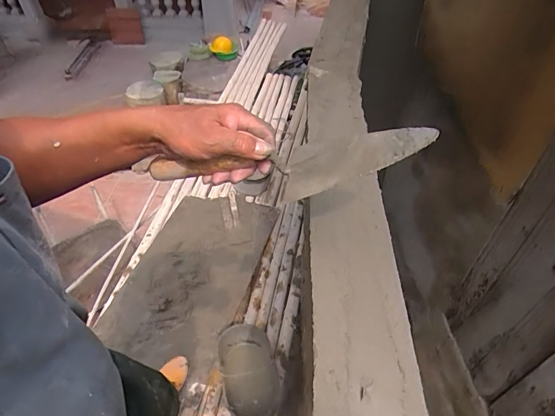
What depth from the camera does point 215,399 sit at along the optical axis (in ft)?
4.221

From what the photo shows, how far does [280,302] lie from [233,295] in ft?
0.619

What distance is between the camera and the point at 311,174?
40.8 centimetres

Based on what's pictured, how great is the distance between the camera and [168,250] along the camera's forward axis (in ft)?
5.714

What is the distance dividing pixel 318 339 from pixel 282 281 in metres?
1.170

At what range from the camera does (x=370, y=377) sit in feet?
1.325

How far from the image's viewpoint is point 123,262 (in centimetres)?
261.8

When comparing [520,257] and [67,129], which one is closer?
[67,129]

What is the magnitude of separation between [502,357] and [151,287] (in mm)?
1360

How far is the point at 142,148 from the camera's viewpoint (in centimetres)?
41.4

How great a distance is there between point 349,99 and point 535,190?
2.565 feet

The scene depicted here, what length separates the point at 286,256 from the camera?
5.546 feet

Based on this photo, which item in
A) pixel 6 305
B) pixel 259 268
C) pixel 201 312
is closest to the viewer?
pixel 6 305

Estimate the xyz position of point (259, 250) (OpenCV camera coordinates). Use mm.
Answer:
(-80, 189, 1703)

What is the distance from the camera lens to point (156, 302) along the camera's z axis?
149.5cm

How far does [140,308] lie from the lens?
4.907 feet

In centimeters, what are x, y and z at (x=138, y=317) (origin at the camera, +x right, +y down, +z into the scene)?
(-54.2, 42.6, 148.6)

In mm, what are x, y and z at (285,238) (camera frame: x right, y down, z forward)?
(38, 138, 1751)

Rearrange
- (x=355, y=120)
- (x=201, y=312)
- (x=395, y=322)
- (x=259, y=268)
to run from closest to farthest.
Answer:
1. (x=395, y=322)
2. (x=355, y=120)
3. (x=201, y=312)
4. (x=259, y=268)

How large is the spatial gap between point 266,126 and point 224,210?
143.0cm

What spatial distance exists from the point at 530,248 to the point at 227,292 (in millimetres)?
1076

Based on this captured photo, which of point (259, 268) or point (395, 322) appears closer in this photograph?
point (395, 322)

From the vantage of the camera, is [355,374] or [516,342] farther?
[516,342]
